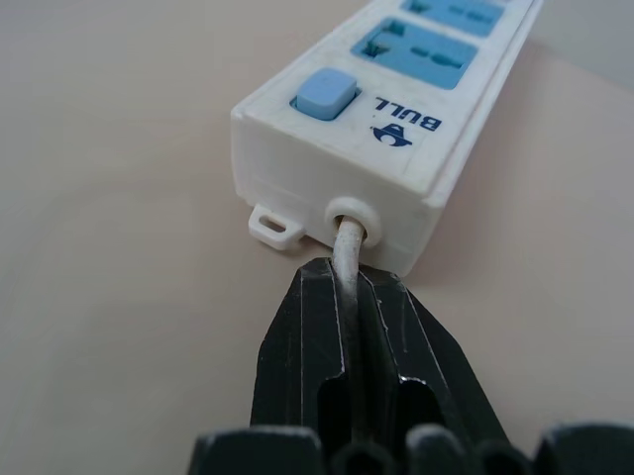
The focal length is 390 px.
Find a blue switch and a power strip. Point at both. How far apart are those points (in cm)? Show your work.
Blue switch: pixel (327, 93), depth: about 10.2 cm
Power strip: pixel (362, 133), depth: about 10.0 cm
Offset in the image plane: about 1.4 cm
Depth offset = 10.2 - 10.0 = 0.2 cm
Total distance = sqrt(offset in the image plane^2 + depth offset^2) = sqrt(1.4^2 + 0.2^2) = 1.4 cm
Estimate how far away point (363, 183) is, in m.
0.096
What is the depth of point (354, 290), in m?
0.085
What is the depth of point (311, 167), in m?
0.100
